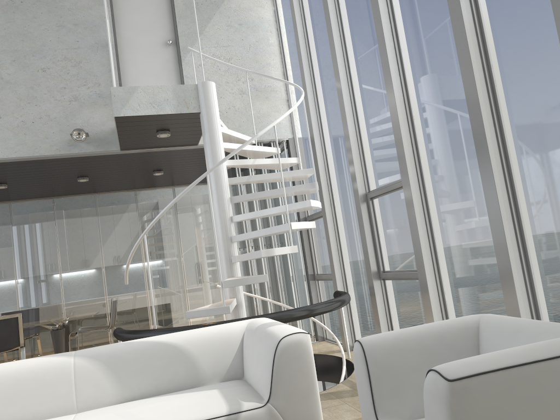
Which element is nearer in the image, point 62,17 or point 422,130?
point 422,130

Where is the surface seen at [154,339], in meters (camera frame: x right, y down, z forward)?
(-0.81, 0.84, 3.15)

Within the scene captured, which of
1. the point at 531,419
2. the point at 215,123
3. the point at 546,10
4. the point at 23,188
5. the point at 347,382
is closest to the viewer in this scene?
the point at 531,419

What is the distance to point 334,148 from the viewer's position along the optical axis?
5393 mm

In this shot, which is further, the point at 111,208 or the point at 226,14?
the point at 111,208

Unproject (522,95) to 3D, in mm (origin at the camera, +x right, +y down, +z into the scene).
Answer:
(1383, -652, 2774)

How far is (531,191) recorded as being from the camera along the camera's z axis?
9.15 ft

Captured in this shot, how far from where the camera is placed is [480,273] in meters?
3.29

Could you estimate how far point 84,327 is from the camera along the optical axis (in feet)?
23.0

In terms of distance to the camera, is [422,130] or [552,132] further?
[422,130]

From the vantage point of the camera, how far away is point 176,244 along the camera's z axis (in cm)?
866

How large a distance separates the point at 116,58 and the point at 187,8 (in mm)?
1177

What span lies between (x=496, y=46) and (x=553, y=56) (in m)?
0.43

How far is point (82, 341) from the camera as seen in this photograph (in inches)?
315

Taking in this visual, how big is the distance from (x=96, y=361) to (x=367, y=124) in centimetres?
306

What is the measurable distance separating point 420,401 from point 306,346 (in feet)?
2.43

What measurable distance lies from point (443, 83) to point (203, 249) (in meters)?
6.10

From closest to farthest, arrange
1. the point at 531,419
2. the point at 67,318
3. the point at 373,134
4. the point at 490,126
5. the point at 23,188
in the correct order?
1. the point at 531,419
2. the point at 490,126
3. the point at 373,134
4. the point at 67,318
5. the point at 23,188

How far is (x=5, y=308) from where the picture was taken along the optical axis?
7787mm

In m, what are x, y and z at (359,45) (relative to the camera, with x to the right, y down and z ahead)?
(0.75, -1.54, 4.57)

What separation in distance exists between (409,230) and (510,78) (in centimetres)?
158

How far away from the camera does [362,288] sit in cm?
508

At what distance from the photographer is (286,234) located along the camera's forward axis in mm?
6405
